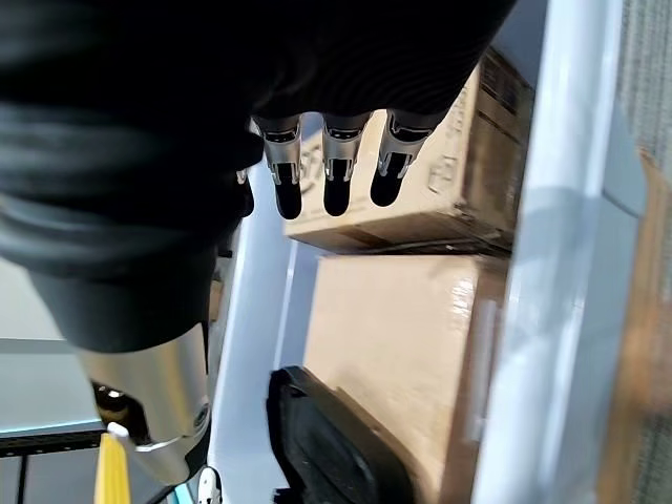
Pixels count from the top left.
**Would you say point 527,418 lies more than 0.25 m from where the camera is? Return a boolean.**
false

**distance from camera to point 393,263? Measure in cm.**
32.2 cm

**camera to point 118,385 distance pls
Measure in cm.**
7.0 cm

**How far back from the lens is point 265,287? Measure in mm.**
464 mm

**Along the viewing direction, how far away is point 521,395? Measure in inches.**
6.1 in

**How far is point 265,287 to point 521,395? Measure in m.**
0.355 m

